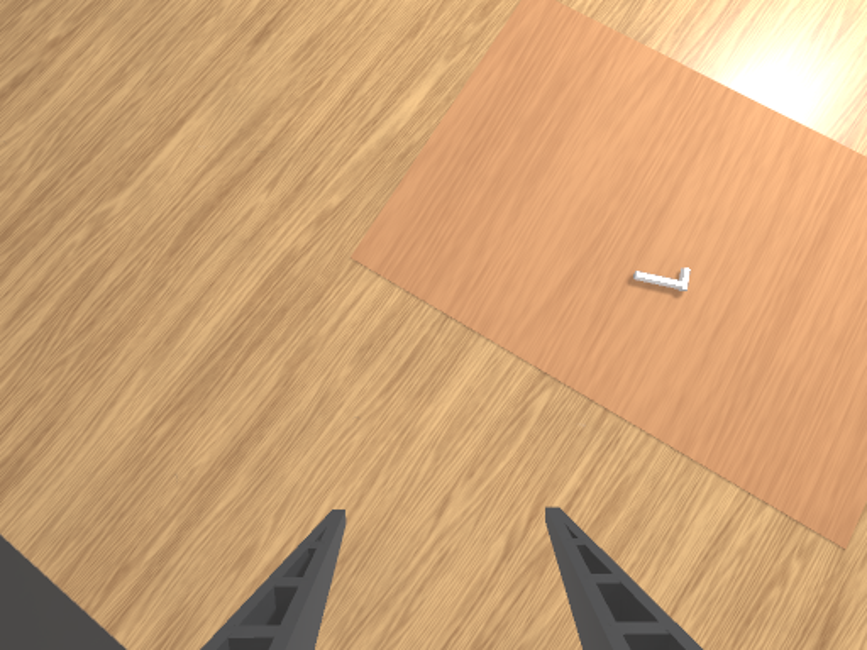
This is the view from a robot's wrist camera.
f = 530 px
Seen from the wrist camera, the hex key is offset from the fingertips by 16.6 centimeters right.
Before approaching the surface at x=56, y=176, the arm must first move 30.7 centimeters left and 13.2 centimeters up.
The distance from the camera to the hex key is 39.5 centimeters.
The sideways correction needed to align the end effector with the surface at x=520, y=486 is 5.5 centimeters right.
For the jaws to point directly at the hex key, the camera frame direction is up.
